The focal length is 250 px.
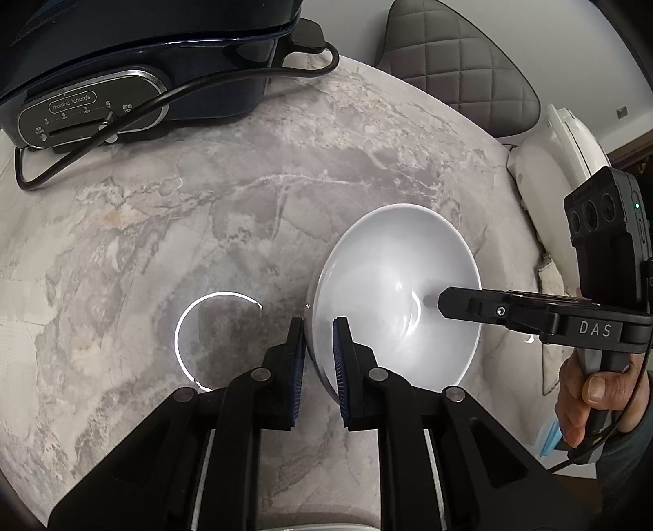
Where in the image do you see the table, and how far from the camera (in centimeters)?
(163,244), 15.0 centimeters

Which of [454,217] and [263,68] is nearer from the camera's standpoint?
[263,68]

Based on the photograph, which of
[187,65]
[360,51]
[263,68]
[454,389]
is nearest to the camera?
[454,389]

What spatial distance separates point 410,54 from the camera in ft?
1.46

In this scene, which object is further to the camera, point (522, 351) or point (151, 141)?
point (522, 351)

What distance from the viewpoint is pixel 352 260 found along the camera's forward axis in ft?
0.46

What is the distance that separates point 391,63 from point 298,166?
562 millimetres

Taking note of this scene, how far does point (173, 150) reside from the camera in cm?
16.4

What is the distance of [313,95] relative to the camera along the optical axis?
225 millimetres

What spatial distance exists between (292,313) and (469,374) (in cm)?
20.6

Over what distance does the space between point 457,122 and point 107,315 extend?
498mm

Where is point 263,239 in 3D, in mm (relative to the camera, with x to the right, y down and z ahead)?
(-39, -16, 175)

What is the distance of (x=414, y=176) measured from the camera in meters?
0.24

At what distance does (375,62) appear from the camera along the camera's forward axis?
20.48 inches

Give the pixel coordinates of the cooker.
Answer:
(135, 61)

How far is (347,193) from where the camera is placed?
0.683ft

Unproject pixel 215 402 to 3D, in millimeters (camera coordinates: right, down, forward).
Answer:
(-34, 46, 68)

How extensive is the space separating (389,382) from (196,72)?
7.48 inches

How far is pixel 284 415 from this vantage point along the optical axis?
0.07m
